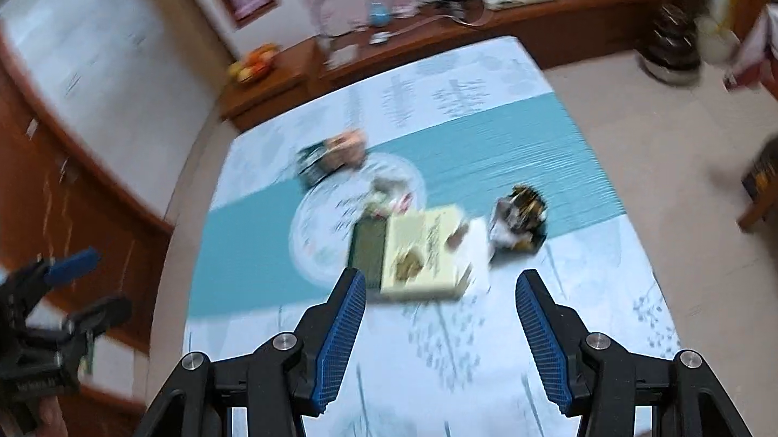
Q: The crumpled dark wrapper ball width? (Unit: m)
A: around 0.062 metres
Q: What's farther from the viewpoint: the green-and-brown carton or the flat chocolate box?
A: the green-and-brown carton
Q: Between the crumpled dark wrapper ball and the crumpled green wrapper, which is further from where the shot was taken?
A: the crumpled green wrapper
